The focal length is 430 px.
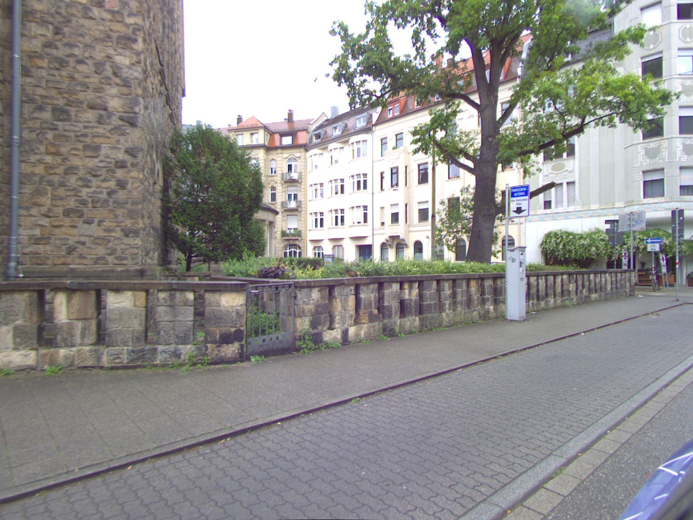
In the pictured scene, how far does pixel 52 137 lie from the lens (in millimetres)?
7915

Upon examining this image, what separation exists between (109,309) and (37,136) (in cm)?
476

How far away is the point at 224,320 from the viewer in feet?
18.7

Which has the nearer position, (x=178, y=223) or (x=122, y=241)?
(x=122, y=241)

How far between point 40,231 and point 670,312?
16.0 metres

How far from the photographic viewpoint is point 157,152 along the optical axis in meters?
11.4

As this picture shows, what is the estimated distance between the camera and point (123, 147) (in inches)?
327

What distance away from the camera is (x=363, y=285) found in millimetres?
7590

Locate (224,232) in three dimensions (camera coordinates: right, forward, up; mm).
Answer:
(-3584, 12460, 764)

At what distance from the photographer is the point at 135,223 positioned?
8.35m

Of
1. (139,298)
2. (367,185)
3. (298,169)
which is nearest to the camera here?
(139,298)

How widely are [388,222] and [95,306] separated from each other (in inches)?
1566

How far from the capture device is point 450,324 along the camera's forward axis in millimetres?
9395

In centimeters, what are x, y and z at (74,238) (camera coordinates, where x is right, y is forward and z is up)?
(-521, 801, 39)

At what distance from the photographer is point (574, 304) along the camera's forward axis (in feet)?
46.4

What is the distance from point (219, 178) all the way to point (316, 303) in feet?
23.6

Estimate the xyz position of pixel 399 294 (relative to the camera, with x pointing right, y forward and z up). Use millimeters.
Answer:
(999, 8223, -622)

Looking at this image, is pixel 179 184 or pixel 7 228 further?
pixel 179 184

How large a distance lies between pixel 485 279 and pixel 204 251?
303 inches

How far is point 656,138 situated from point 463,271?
2519cm

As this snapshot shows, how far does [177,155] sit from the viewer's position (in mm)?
12936

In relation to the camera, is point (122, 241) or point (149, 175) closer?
point (122, 241)

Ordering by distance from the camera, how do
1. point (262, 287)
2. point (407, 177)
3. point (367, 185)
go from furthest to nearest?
point (367, 185) > point (407, 177) > point (262, 287)
